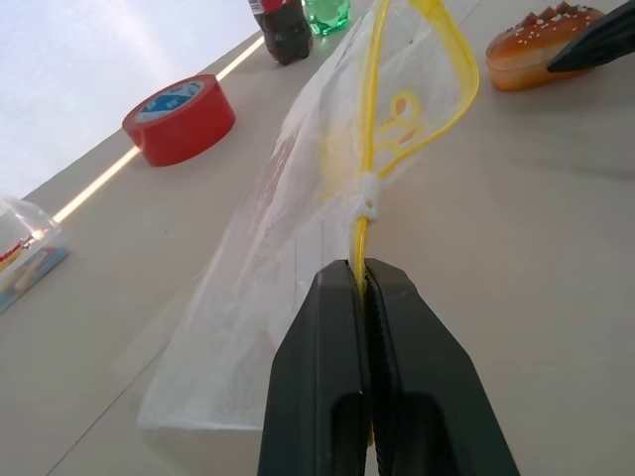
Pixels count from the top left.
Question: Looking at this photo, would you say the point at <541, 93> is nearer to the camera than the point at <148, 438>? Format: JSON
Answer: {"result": false}

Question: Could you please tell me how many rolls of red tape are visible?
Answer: There is one roll of red tape.

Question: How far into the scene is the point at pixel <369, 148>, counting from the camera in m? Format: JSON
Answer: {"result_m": 0.112}

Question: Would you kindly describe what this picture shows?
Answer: A dark gripper holds the yellow drawstring of a translucent white bag over a pale table, with a roll of red tape, bottles, a bun and a clear container around it.

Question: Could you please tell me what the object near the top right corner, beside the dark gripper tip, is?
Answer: A bread bun

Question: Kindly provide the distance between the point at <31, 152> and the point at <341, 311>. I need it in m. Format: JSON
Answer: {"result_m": 0.742}

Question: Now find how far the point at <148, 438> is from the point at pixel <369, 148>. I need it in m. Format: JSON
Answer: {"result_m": 0.166}

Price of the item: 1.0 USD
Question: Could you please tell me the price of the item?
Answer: 1.0 USD

